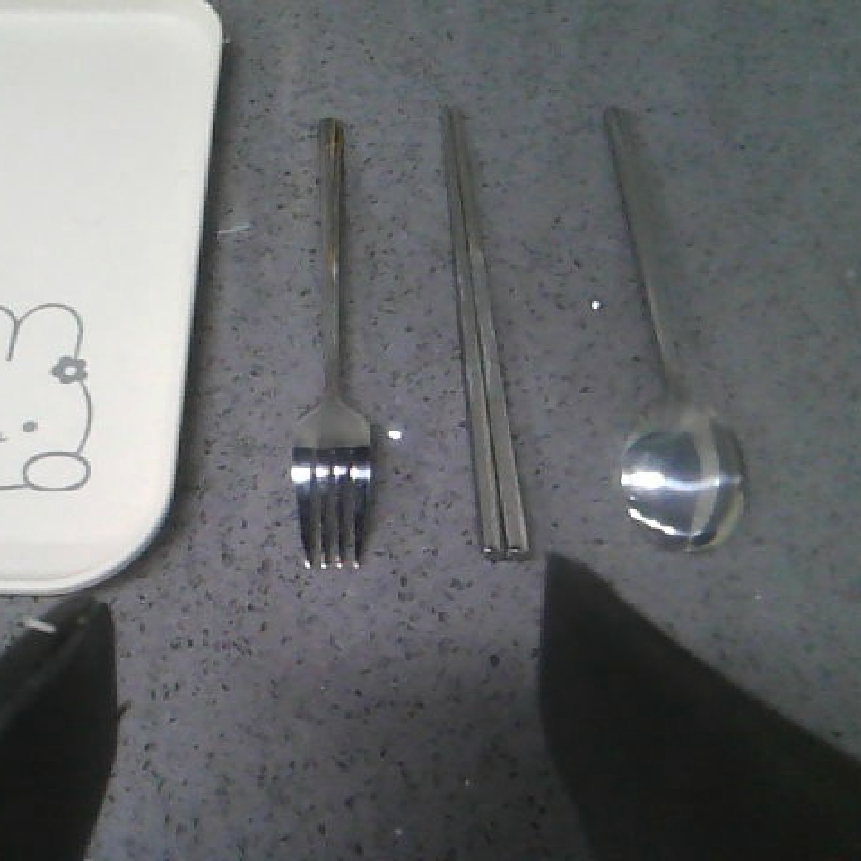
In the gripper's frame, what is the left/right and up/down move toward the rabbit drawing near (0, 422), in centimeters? left: 10.6 cm / down: 3.3 cm
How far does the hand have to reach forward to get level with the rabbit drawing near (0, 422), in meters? 0.167 m
